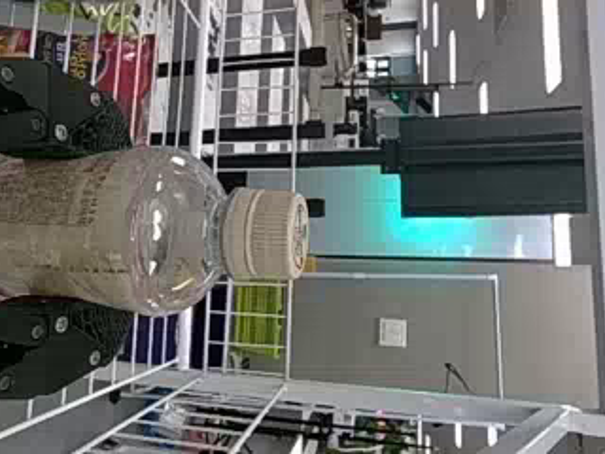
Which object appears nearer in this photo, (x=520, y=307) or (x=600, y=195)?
(x=600, y=195)

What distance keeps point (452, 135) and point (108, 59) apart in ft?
3.676

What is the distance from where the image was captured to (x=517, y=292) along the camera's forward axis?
185.8 centimetres

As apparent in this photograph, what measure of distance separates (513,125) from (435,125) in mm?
221

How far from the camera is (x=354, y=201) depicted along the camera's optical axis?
6.857 ft

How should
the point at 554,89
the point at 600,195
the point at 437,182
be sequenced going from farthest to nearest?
the point at 554,89 → the point at 437,182 → the point at 600,195

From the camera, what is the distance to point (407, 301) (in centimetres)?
191.4

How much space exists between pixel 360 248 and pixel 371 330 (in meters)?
0.389

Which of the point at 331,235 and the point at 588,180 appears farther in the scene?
the point at 331,235

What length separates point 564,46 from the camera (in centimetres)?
352.7

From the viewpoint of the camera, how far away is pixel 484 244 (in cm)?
193.1

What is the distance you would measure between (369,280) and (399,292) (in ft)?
0.478

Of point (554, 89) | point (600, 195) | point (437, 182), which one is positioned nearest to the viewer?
point (600, 195)

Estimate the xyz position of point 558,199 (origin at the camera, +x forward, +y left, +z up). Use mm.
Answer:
(1233, -743, 80)

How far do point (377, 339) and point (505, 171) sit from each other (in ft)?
3.258

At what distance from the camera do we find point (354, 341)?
194.3cm

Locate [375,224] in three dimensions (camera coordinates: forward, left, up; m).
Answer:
(2.044, -0.353, 0.014)

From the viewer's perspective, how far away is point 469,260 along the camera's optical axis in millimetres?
1935

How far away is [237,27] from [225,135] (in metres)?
1.747

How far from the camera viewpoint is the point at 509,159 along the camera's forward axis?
1.241 meters

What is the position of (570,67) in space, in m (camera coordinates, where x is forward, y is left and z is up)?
(3.498, -2.205, 1.322)

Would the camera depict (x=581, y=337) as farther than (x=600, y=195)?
Yes

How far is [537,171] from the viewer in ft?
4.044
